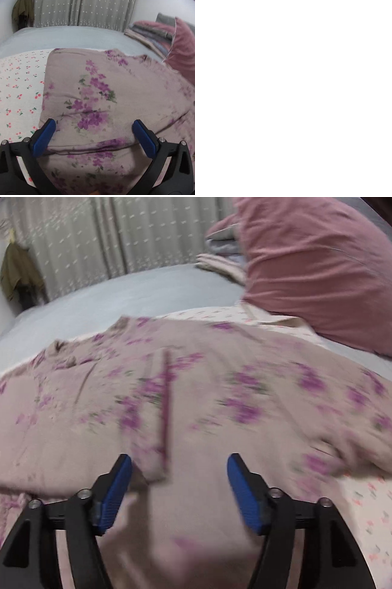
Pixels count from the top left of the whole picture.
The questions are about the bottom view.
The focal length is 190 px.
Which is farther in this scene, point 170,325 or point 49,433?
point 170,325

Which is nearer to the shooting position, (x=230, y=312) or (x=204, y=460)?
(x=204, y=460)

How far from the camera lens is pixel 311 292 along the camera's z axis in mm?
268

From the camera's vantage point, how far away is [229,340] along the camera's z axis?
0.24m

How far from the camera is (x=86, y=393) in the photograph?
190 millimetres

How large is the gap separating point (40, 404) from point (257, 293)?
17.42 inches

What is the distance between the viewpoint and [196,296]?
46.2 cm

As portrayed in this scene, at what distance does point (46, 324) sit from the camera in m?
0.51

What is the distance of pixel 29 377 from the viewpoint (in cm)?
23.1

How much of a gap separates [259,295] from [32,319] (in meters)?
1.11

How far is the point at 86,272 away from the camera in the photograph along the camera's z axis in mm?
1484

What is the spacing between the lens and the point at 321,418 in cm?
14.4

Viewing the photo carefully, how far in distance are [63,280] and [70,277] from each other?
0.10 metres

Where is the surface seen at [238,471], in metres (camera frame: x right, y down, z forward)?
(0.024, 0.042, 0.093)

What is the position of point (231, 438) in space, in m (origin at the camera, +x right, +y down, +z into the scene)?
(0.029, 0.036, 0.147)

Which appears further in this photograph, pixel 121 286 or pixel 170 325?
pixel 121 286

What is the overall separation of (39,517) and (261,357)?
9.40 inches
